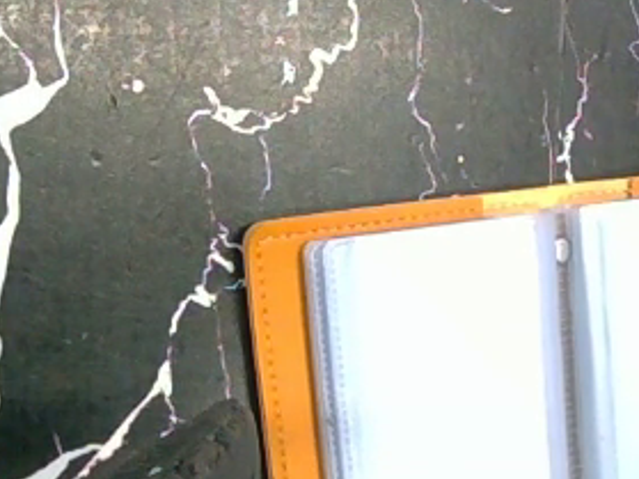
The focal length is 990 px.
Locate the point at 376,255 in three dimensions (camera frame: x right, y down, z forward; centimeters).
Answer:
(1.3, 0.4, 21.8)

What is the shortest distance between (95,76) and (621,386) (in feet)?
0.465

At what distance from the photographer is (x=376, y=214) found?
225mm

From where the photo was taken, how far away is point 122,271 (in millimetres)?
210

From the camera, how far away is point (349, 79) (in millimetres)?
224

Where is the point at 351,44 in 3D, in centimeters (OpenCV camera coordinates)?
(0.8, -4.3, 22.4)

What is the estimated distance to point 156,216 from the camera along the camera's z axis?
0.212 m

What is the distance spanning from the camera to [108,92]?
0.207 meters

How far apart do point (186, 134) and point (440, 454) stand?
0.091m

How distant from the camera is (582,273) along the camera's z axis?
23.6cm

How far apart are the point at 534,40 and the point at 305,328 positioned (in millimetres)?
90

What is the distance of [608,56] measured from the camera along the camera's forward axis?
247 millimetres

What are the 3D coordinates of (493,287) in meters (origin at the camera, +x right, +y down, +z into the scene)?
(0.041, 0.011, 0.228)

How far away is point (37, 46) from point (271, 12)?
0.156ft

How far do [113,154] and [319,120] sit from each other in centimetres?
4.5

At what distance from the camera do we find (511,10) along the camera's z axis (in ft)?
0.777

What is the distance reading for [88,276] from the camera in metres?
0.208

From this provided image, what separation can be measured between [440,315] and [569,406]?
0.044m
